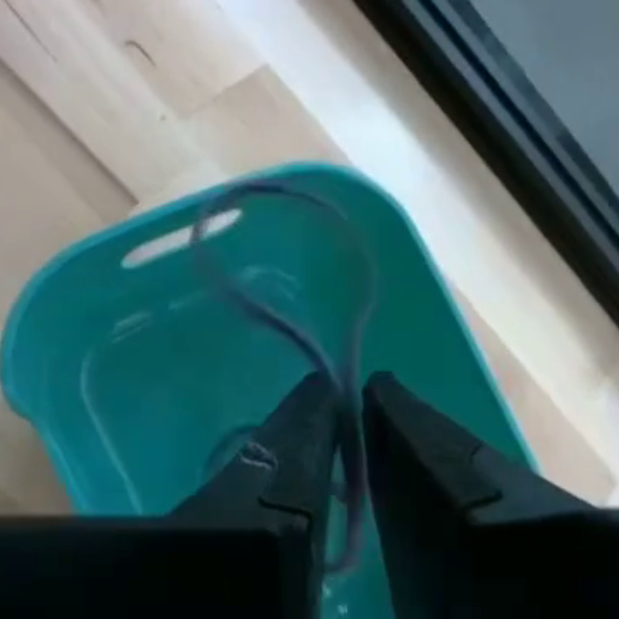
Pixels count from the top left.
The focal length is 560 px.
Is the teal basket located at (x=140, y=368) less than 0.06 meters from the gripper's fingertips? No
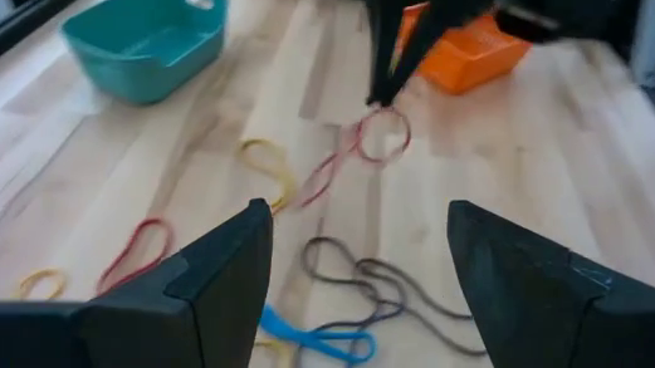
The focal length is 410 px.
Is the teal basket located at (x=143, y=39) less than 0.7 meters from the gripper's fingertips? Yes
